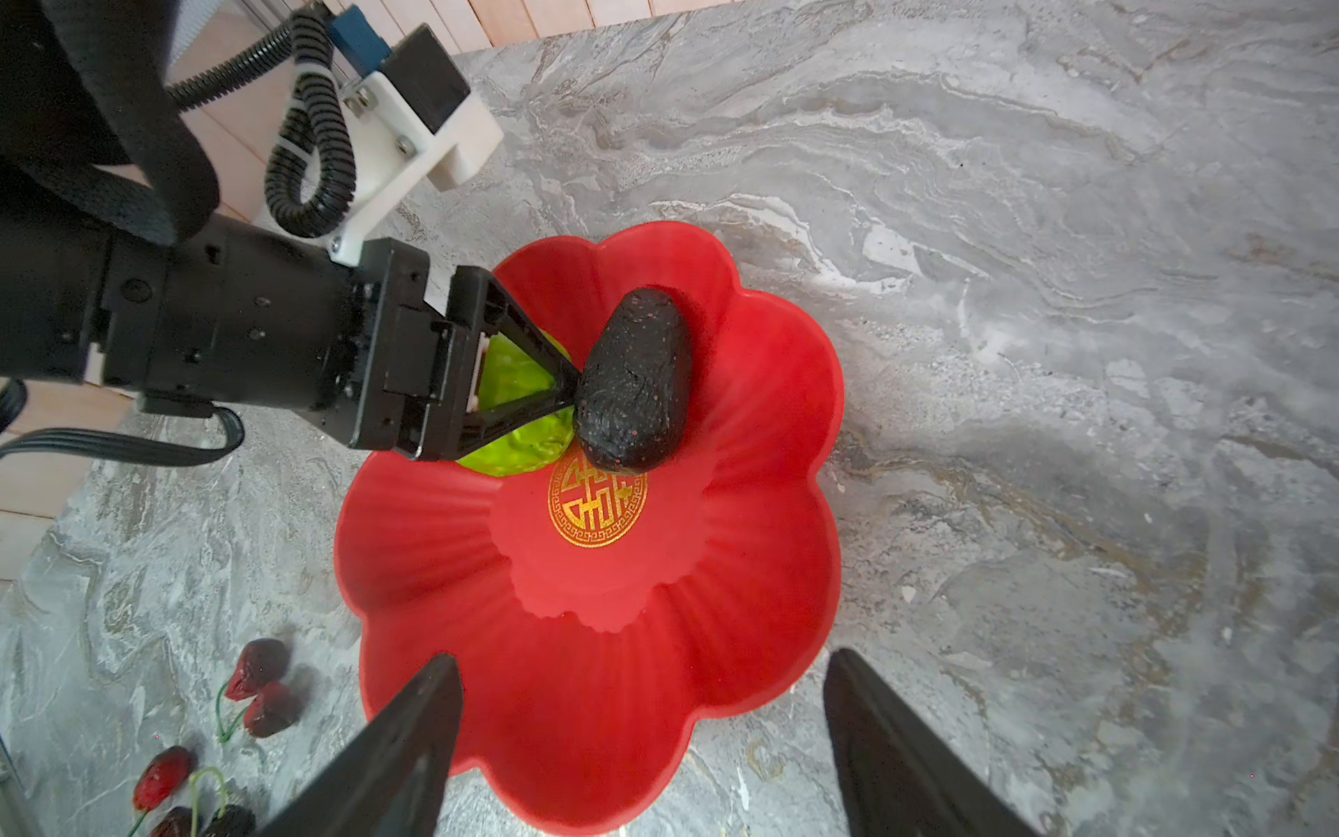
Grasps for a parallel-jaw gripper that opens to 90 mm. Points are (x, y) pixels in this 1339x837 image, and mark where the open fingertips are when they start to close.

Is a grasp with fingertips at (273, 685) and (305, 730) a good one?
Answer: Yes

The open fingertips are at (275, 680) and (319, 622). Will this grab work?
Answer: No

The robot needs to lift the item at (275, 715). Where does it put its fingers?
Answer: [[265, 739], [310, 675]]

